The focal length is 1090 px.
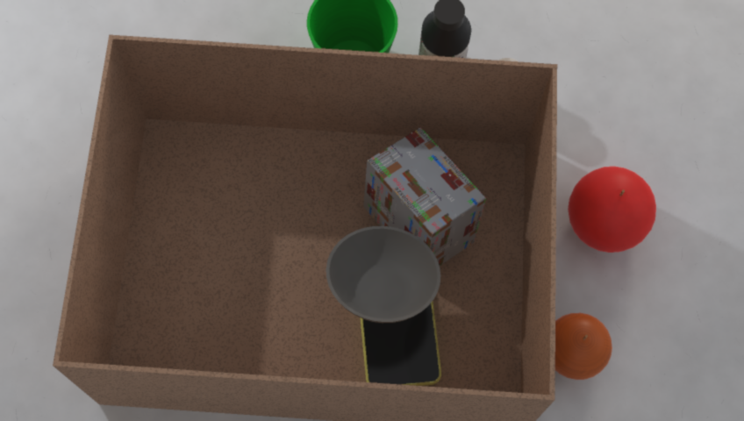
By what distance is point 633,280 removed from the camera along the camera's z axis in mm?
1081

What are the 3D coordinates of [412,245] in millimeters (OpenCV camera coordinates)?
(38, 32, 1012)

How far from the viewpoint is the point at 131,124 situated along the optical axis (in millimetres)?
1065

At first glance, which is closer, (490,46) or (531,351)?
(531,351)

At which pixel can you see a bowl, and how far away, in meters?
(382, 274), 1.014 meters

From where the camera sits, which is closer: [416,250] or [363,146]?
[416,250]

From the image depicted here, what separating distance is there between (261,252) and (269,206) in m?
0.049

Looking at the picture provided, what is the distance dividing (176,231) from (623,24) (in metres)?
0.524

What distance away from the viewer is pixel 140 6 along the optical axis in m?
1.180

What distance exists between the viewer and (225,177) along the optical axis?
3.638 feet

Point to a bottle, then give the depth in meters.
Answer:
[446, 31], 1.059 meters

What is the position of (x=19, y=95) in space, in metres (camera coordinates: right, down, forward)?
(-0.367, -0.120, 1.141)

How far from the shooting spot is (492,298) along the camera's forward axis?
1069mm

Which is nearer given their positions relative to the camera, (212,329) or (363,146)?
(212,329)

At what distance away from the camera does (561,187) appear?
1114 millimetres

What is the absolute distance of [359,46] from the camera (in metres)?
1.163

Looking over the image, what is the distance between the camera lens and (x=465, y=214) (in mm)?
998

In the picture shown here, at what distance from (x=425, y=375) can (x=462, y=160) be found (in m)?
0.228

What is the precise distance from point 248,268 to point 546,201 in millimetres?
305
